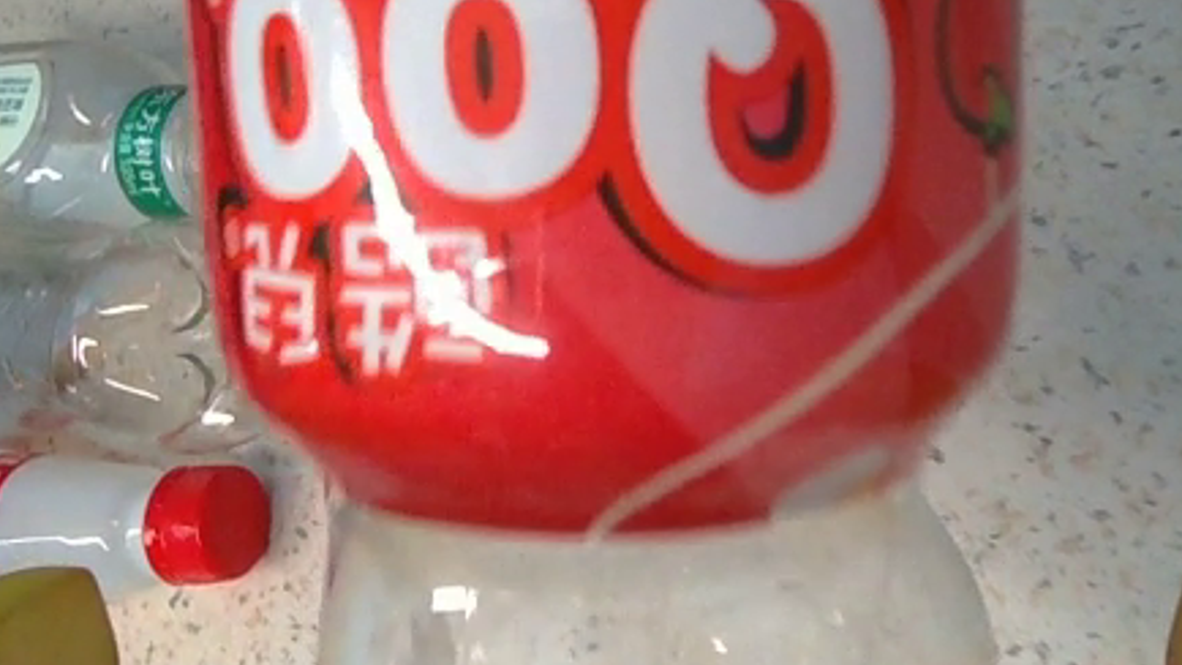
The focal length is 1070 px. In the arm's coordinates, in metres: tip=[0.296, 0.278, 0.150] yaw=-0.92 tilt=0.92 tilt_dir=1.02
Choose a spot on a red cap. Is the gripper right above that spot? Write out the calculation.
Red cap: pixel (211, 513)
Where the gripper would land: (935, 634)
Offset right in the picture ≈ -0.173 m
Offset up in the picture ≈ 0.030 m
Picture right, in the arm's axes = (cos(yaw), sin(yaw)) = (cos(-0.92), sin(-0.92)) = (0.606, -0.796)
Picture up, in the arm's axes = (-sin(yaw), cos(yaw)) = (0.796, 0.606)
Move = offset right × picture right + offset up × picture up = -0.173 × (0.606, -0.796) + 0.030 × (0.796, 0.606) = (-0.081, 0.156) m
New position = tip + move = (0.296, 0.278) + (-0.081, 0.156) = (0.215, 0.434) m
Length of the move = √((-0.081)² + 0.156²) = 0.176 m
Lined up (within 0.02 m)? 0.176 ≥ 0.02, so no
